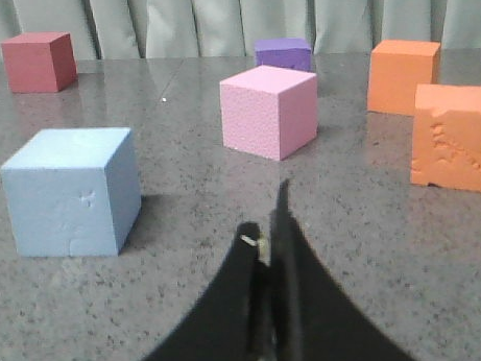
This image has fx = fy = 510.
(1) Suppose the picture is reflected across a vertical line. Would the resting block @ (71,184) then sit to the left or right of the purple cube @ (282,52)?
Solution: Right
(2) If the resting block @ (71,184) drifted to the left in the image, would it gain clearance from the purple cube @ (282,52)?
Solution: Yes
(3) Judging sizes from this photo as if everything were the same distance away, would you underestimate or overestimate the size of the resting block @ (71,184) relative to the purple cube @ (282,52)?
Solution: Overestimate
